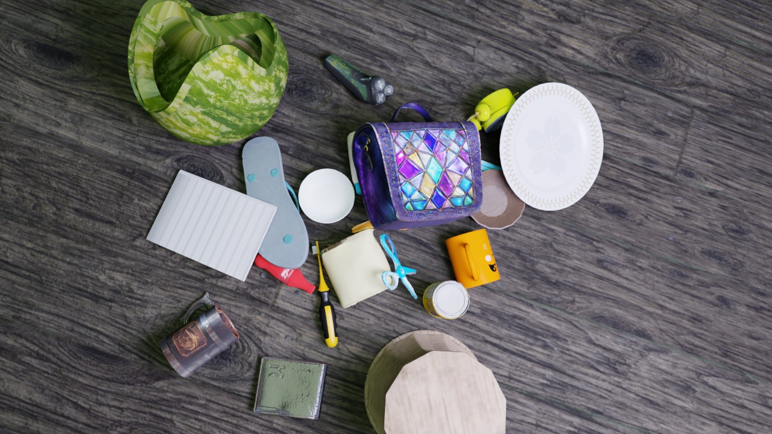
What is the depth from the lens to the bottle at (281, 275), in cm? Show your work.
Opposite edges: (254, 263), (315, 286)
Real size parallel to the image plane ≈ 11.9 cm
Size in the image = √((315 − 254)² + (286 − 263)²) = 65 px
Focal length ≈ 550 px
Depth = focal length × real size / size in the image = 550 × 11.9 / 65 = 100.7 cm
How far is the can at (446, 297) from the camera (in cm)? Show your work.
Opposite edges: (422, 300), (469, 300)
Real size parallel to the image plane ≈ 8.4 cm
Size in the image = 469 − 422 = 47 px
Depth = focal length × real size / size in the image = 550 × 8.4 / 47 = 98.3 cm
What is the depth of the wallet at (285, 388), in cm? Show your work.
Opposite edges: (257, 384), (322, 393)
Real size parallel to the image plane ≈ 11.8 cm
Size in the image = √((322 − 257)² + (393 − 384)²) = 66 px
Depth = focal length × real size / size in the image = 550 × 11.8 / 66 = 98.3 cm
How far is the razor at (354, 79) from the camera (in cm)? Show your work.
Opposite edges: (324, 60), (392, 94)
Real size parallel to the image plane ≈ 14.5 cm
Size in the image = √((392 − 324)² + (94 − 60)²) = 76 px
Depth = focal length × real size / size in the image = 550 × 14.5 / 76 = 104.9 cm
